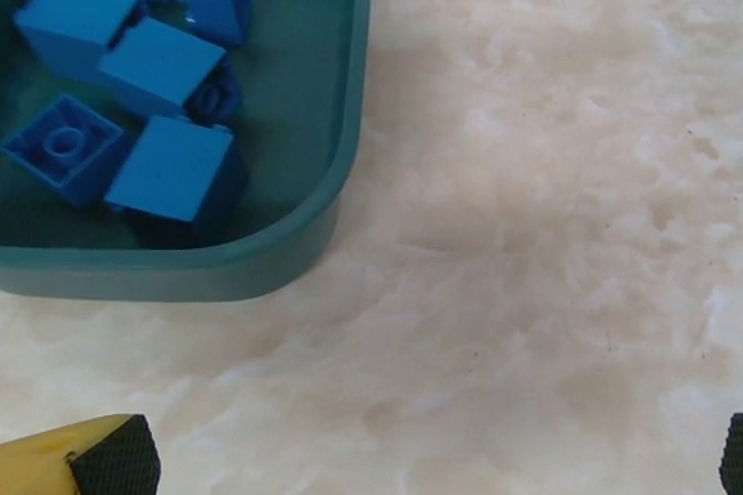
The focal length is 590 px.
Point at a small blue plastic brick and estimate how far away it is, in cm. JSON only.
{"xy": [176, 191], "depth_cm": 20.6}
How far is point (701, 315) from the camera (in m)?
0.243
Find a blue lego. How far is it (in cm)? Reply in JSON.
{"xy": [75, 18], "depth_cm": 23.7}
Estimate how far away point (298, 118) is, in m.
0.262
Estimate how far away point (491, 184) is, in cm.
26.1
